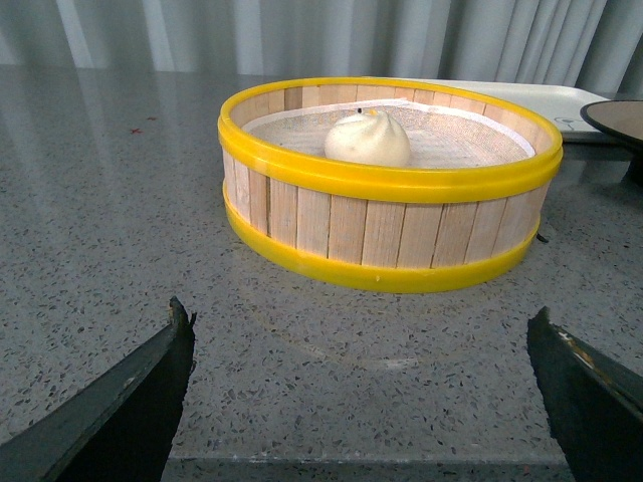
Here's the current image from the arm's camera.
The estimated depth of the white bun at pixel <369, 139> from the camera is 25.0 cm.
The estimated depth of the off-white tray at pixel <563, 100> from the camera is 64.4 cm.
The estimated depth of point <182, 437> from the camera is 13.7 cm.
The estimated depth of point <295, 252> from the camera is 21.1 cm.
